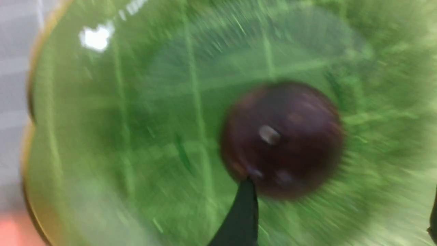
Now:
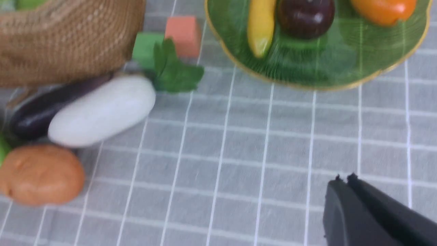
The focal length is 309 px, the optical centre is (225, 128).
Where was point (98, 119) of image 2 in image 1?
out of view
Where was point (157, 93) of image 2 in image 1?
out of view
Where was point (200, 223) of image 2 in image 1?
out of view
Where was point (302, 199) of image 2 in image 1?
out of view
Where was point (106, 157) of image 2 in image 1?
out of view
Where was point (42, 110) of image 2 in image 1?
out of view
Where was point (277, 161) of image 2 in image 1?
out of view
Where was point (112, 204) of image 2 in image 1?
out of view
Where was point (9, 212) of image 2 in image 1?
out of view
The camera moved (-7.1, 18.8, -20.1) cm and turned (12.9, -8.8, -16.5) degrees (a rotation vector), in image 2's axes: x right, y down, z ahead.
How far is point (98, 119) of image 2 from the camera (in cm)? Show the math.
Same point in image 1: out of view, so can't triangulate
Depth ≈ 33.6 cm
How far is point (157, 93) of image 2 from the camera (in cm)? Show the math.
Same point in image 1: out of view, so can't triangulate
Depth ≈ 39.0 cm
